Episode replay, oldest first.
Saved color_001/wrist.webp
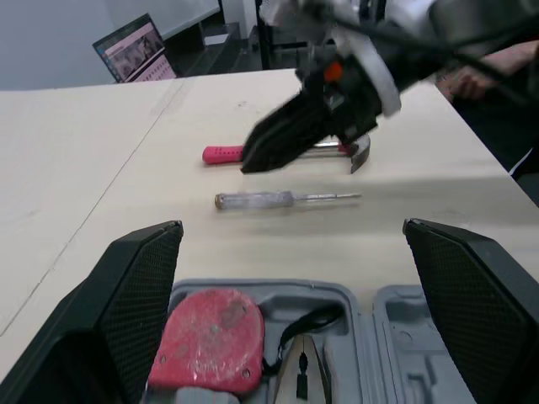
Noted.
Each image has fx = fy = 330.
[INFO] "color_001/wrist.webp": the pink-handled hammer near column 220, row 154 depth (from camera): 38 centimetres.
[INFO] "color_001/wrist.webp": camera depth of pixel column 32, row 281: 27 centimetres.
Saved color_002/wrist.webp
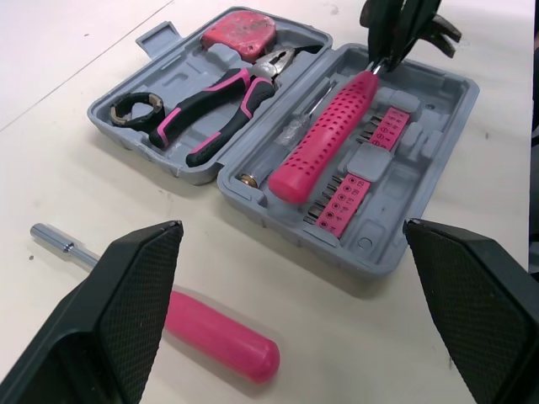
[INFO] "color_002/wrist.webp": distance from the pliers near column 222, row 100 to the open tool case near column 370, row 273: 18 centimetres.
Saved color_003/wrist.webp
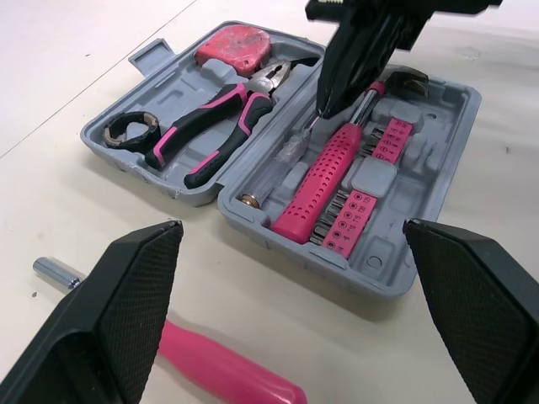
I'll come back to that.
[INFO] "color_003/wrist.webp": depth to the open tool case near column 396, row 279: 17 centimetres.
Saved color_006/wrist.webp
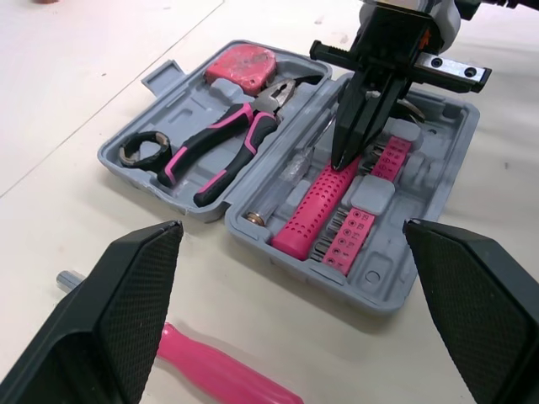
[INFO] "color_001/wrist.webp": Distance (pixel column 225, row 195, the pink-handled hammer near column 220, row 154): 8 centimetres.
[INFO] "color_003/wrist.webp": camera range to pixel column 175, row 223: 10 centimetres.
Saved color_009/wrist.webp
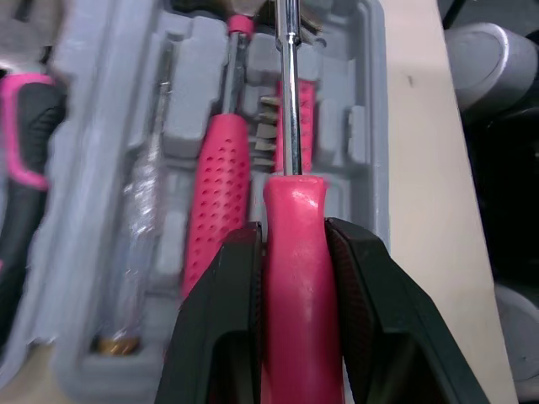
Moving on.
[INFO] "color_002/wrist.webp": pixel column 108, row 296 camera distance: 6 centimetres.
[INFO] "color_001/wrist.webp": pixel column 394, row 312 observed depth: 20 centimetres.
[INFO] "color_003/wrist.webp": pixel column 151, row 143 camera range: 25 centimetres.
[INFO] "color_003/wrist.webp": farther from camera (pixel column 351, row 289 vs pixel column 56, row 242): Pixel column 56, row 242.
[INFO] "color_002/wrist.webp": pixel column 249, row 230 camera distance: 22 centimetres.
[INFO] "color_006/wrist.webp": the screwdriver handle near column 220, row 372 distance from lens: 17 centimetres.
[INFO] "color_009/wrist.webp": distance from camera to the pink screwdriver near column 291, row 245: 8 centimetres.
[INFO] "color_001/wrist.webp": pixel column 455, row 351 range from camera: 8 centimetres.
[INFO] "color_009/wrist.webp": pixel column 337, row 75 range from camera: 16 centimetres.
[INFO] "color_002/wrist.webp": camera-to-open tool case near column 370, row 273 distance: 17 centimetres.
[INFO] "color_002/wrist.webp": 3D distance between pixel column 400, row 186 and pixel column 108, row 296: 21 centimetres.
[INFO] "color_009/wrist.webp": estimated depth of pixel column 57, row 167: 11 centimetres.
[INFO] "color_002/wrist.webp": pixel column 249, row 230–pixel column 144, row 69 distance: 18 centimetres.
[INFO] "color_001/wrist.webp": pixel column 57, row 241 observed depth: 30 centimetres.
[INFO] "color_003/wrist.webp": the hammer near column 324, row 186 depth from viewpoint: 20 centimetres.
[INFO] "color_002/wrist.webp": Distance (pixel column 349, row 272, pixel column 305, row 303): 3 centimetres.
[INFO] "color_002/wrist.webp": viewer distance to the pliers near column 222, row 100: 27 centimetres.
